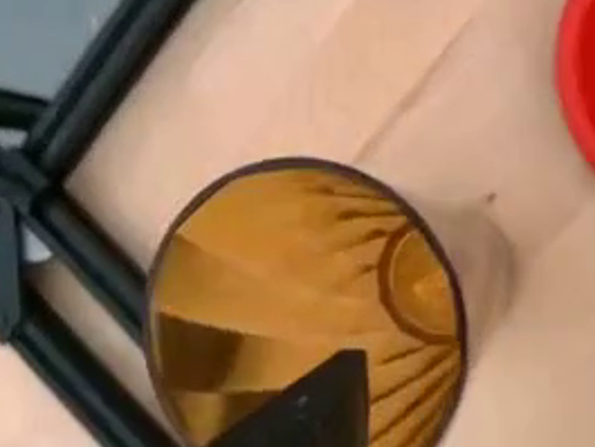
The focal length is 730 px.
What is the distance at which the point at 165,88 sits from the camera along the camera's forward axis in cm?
39.7

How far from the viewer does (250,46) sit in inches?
14.68

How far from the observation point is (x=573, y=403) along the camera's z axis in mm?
309

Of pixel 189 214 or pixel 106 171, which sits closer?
pixel 189 214

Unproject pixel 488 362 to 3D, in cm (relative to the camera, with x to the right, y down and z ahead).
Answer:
(8.8, 6.4, 32.5)

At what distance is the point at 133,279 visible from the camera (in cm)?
39.9

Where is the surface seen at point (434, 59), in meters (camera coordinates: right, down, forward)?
(0.063, -0.075, 0.331)

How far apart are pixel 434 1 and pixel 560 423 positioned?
20.1cm

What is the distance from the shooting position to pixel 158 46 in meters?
0.39

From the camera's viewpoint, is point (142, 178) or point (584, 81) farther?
point (142, 178)

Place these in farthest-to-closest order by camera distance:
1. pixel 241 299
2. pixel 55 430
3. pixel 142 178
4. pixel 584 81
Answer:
1. pixel 55 430
2. pixel 142 178
3. pixel 584 81
4. pixel 241 299

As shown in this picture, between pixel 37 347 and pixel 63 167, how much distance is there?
9.7 cm

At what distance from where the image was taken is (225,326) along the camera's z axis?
23.2 cm

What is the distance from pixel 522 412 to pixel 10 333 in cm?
26.9

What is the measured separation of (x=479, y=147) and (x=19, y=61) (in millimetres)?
1400

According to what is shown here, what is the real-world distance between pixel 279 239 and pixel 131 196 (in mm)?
187

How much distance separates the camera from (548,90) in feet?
1.01

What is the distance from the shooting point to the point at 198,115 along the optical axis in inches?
15.27

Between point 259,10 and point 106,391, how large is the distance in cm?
21.4

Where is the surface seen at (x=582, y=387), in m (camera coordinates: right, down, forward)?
(0.127, 0.074, 0.306)

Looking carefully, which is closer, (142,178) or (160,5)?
(160,5)

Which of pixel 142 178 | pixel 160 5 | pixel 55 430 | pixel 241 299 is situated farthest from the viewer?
pixel 55 430

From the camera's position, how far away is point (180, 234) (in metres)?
0.21
